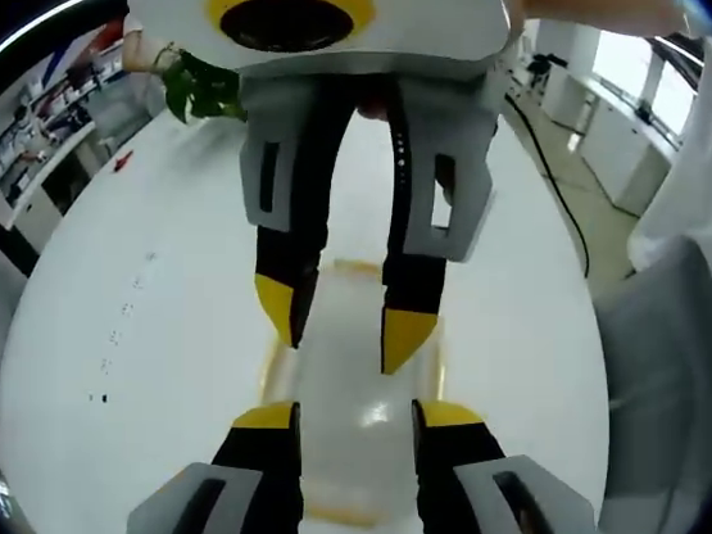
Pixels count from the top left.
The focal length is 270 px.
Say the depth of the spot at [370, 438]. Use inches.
8 inches

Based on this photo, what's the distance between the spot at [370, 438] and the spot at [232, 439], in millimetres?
161 millimetres

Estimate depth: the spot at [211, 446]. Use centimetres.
18 centimetres

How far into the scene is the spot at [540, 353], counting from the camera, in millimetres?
223 millimetres

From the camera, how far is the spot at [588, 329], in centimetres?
23 centimetres

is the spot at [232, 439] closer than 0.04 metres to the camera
no

